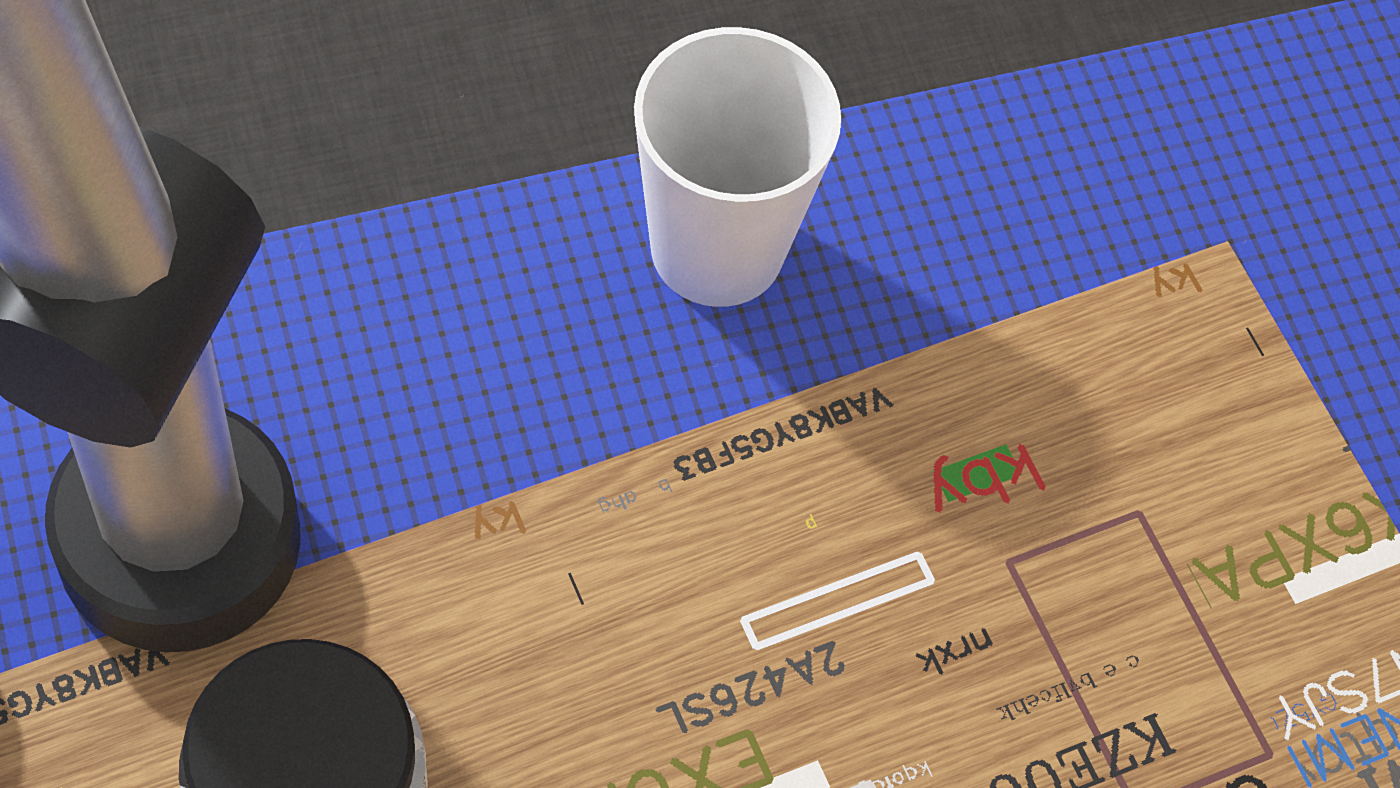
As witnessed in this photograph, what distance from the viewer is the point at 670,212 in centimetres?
97.6

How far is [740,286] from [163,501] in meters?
0.258

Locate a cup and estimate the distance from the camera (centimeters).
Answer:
(731, 143), 103.3 centimeters

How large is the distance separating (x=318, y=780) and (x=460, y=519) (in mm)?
188

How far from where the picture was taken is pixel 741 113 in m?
1.017

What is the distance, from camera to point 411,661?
960 millimetres

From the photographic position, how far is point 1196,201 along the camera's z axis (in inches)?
42.49

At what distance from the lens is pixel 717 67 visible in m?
0.995

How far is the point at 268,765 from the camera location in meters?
0.819

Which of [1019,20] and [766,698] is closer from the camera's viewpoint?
[766,698]

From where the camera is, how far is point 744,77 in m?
1.000

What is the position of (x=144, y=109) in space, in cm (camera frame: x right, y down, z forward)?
(-39.8, -20.4, 184.5)

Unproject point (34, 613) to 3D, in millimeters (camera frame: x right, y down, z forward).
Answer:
(-248, 82, 959)

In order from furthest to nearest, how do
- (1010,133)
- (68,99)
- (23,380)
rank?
(1010,133) → (23,380) → (68,99)

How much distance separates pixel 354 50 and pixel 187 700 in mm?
1004

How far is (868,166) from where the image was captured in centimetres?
107.6

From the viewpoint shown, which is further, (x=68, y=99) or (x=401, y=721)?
(x=401, y=721)

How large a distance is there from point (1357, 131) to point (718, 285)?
11.58 inches
